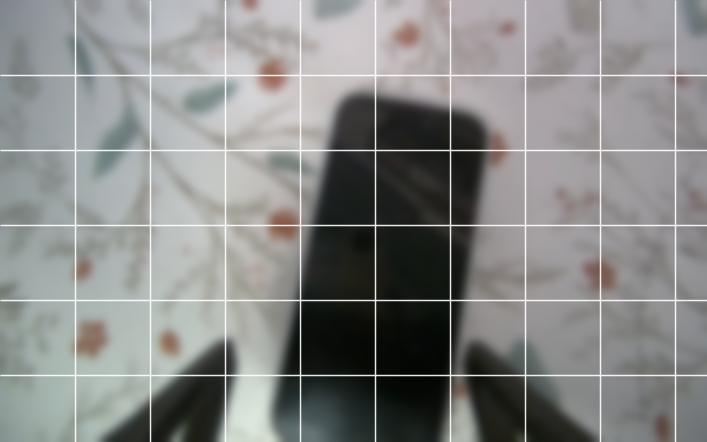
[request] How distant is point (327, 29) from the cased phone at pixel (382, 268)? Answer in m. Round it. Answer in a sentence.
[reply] The distance is about 0.12 meters.
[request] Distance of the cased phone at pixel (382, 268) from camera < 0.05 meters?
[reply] no
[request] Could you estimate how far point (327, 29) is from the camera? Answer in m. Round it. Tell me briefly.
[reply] Looks like 0.13 meters.
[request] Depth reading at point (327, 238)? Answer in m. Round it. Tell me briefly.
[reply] 0.11 meters or so.
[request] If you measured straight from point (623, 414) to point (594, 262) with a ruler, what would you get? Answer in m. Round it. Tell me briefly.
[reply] ~0.06 meters
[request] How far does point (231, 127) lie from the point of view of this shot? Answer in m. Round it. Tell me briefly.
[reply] Looks like 0.13 meters.
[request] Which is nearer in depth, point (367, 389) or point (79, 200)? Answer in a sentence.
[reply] It's point (367, 389).
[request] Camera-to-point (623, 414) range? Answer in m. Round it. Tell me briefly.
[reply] Around 0.11 meters.
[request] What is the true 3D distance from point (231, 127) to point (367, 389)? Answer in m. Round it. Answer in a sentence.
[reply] They're about 0.13 meters apart.
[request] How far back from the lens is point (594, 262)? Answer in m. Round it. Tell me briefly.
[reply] Depth: 0.12 meters.
